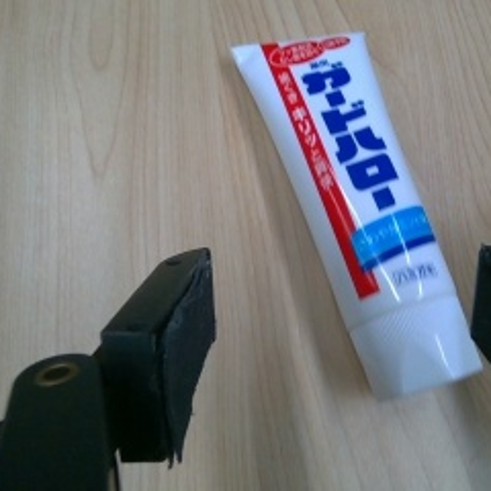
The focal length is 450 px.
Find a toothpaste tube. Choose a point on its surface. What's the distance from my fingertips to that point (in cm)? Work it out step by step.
Where the fingertips would meet: pixel (341, 271), depth ~ 11.2 cm
Toothpaste tube: pixel (354, 203), depth ~ 15.4 cm
Ahead = object depth - fingertip depth = 15.4 - 11.2 = 4.2 cm
Right of the fingertips ~ 0.8 cm
Down from the fingertips ~ -2.1 cm
Total distance = sqrt(ahead**2 + right**2 + down**2) = sqrt(4.2**2 + 0.8**2 + (-2.1)**2) = 4.8 cm
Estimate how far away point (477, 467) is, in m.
0.166
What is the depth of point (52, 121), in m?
0.173
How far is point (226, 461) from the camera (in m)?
0.151
